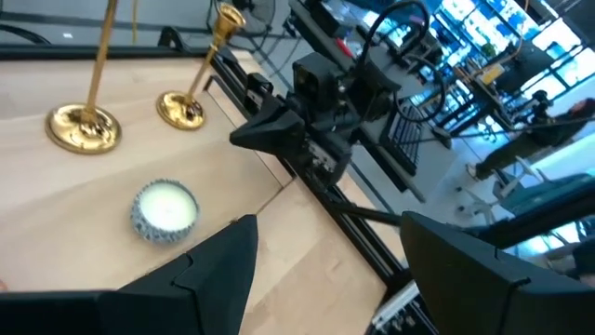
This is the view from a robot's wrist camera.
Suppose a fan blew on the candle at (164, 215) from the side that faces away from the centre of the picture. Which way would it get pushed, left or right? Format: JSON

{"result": "right"}

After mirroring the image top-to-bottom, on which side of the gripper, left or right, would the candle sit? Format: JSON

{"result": "left"}

